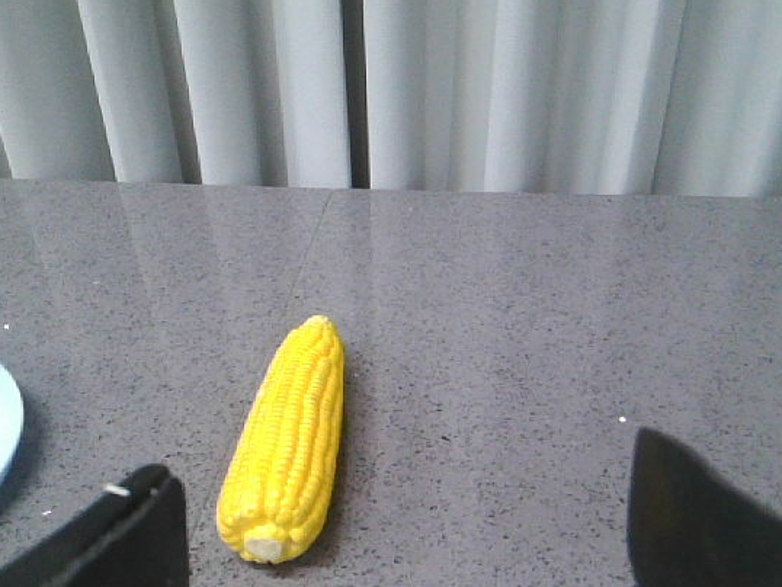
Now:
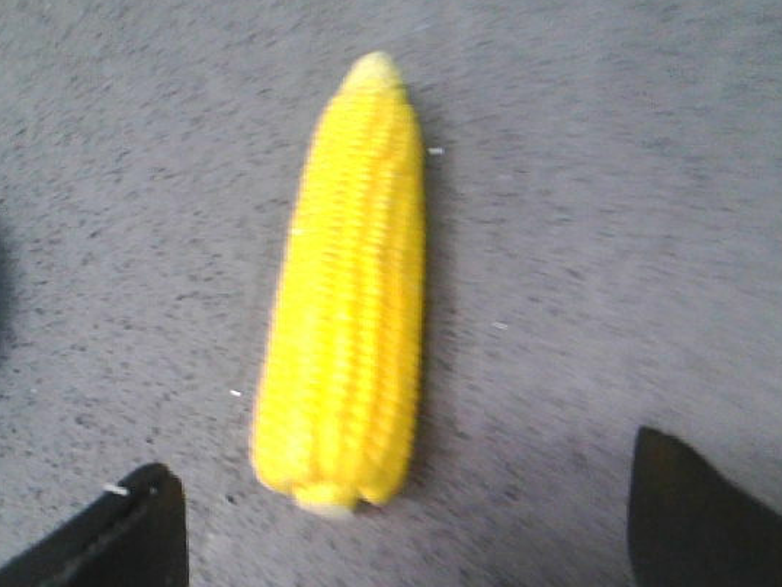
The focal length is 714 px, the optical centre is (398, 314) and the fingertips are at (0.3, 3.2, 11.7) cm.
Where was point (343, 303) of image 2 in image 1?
[288, 419]
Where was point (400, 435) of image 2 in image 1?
[320, 495]
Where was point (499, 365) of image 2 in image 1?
[391, 488]
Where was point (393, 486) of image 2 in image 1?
[312, 530]
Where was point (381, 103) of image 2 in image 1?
[322, 332]
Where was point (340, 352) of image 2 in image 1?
[284, 444]
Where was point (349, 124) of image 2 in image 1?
[300, 339]
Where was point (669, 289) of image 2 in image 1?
[505, 445]
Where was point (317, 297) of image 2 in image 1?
[270, 417]
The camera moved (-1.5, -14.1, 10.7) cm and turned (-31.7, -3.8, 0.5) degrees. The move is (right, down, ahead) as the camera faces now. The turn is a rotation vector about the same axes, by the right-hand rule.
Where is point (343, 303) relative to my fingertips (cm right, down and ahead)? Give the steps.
Same point in image 1: (288, 419)
Lens distortion: small
Corrected for the turn = (288, 419) rotated by (31.7, 3.8, -0.5) degrees = (330, 8)
Parallax in y = 8 - 303 = -295 px
Pixels from centre = 8 - 314 = -306 px
Depth = (focal length × move down - pixels from centre × move ahead) / parallax = (714 × (-14.1) - (-306) × 10.7) / (-295) = (-10067.4 - (-3274.2)) / (-295) = -6793.2 / (-295) = 23.0 cm
Right of the camera = (x - centre x) × depth / focal length = (343 - 398) × 23.0 / 714 = -1.8 cm
Down from the camera = (y - centre y) × depth / focal length = (303 - 314) × 23.0 / 714 = -0.4 cm
From the fingertips = (right, down, depth) - fingertips = (-1.8, -0.4, 23.0) - (0.3, 3.2, 11.7) = (-2.1, -3.6, 11.3) cm
Between the fingers? no
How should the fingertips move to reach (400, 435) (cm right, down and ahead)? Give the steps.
Same point in image 1: (320, 495)
Lens distortion: small
Corrected for the turn = (320, 495) rotated by (31.7, 3.8, -0.5) degrees = (368, 90)
Parallax in y = 90 - 435 = -345 px
Pixels from centre = 90 - 314 = -224 px
Depth = (focal length × move down - pixels from centre × move ahead) / parallax = (714 × (-14.1) - (-224) × 10.7) / (-345) = (-10067.4 - (-2396.8)) / (-345) = -7670.6 / (-345) = 22.2 cm
Right of the camera = (x - centre x) × depth / focal length = (400 - 398) × 22.2 / 714 = 0.1 cm
Down from the camera = (y - centre y) × depth / focal length = (435 - 314) × 22.2 / 714 = 3.8 cm
From the fingertips = (right, down, depth) - fingertips = (0.1, 3.8, 22.2) - (0.3, 3.2, 11.7) = (-0.2, 0.6, 10.5) cm
Between the fingers? no
